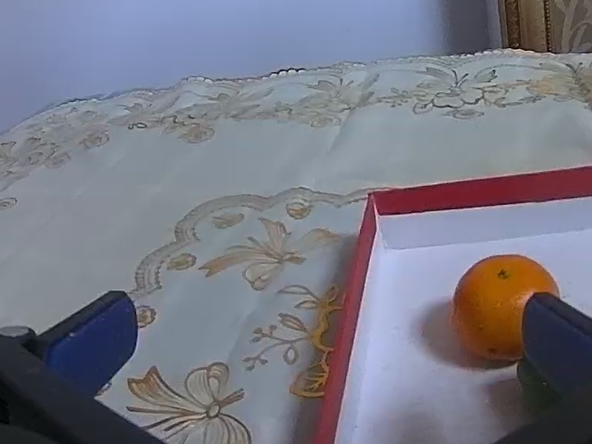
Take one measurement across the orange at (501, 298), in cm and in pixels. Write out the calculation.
Real span ~ 4.5 cm
Edges: (469, 354), (527, 256)
Span in the image = sqrt((527 - 469)**2 + (354 - 256)**2) = 114 px
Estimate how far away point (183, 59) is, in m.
0.966
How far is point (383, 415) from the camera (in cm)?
20.6
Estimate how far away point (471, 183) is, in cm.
29.5
